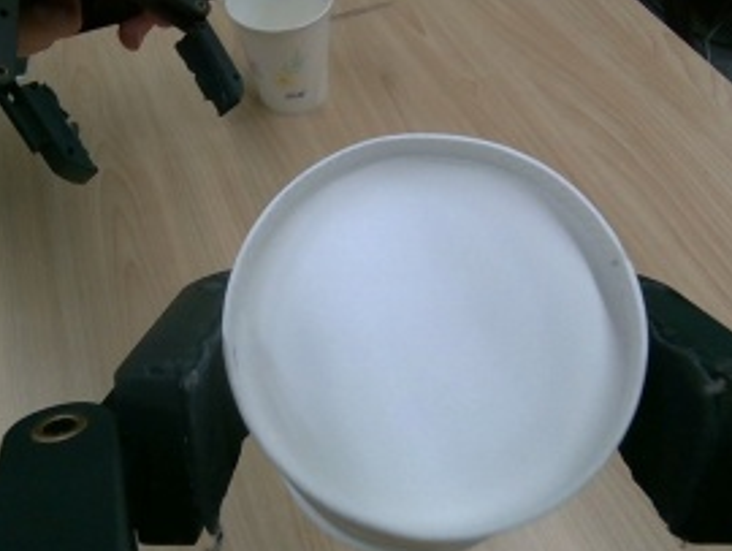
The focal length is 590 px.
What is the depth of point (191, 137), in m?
0.441
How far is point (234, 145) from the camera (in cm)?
43.6
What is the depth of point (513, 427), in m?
0.075
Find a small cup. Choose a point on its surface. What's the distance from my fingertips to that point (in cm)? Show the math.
Where the fingertips would meet: at (419, 313), depth ≈ 11.2 cm
Small cup: at (283, 39), depth ≈ 38.7 cm
Ahead = object depth − fingertip depth = 38.7 − 11.2 = 27.5 cm
Right of the fingertips ≈ -6.8 cm
Down from the fingertips ≈ -16.4 cm
Total distance = √(ahead² + right² + down²) = √(27.5² + (-6.8)² + (-16.4)²) = 32.7 cm
